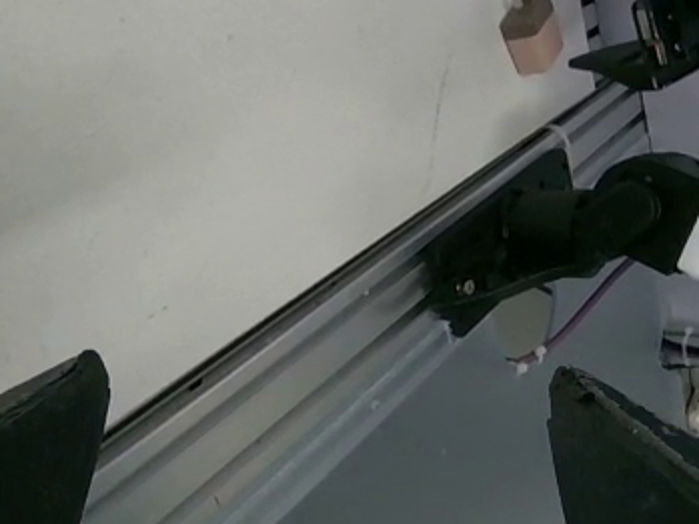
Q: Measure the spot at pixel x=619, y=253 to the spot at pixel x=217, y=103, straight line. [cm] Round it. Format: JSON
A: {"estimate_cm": 27}
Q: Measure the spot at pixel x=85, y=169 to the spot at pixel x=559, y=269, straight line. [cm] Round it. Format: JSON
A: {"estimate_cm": 32}
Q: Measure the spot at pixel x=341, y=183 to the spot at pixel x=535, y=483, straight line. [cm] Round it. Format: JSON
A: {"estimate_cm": 32}
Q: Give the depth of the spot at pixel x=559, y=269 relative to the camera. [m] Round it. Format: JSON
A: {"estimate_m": 0.53}
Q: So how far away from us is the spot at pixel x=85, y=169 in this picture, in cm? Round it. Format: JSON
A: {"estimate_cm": 33}
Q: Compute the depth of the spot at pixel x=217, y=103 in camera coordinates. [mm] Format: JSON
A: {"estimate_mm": 385}
